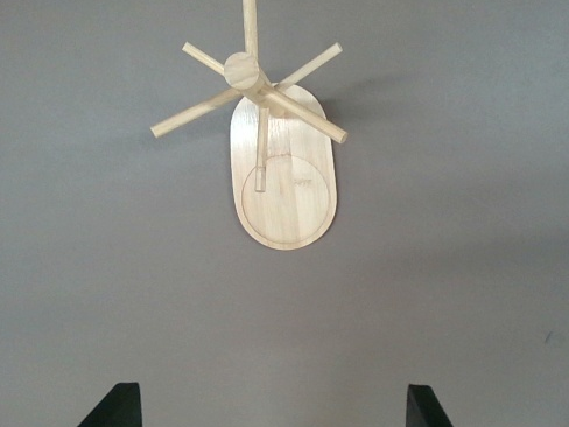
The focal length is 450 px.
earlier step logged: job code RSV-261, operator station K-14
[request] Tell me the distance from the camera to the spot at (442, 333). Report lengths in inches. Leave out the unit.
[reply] 24.9
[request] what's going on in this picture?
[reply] a light wooden stand with several pegs and an oval base is on a plain grey surface, with two dark gripper tips at the bottom edge.
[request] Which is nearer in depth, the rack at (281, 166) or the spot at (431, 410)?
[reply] spot at (431, 410)
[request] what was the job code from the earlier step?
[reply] the job code was RSV-261.
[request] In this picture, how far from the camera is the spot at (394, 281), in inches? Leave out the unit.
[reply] 24.7
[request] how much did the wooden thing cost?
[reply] can't tell from a photo
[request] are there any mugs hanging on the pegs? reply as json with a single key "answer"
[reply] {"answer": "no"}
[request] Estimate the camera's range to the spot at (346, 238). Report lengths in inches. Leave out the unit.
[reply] 24.5
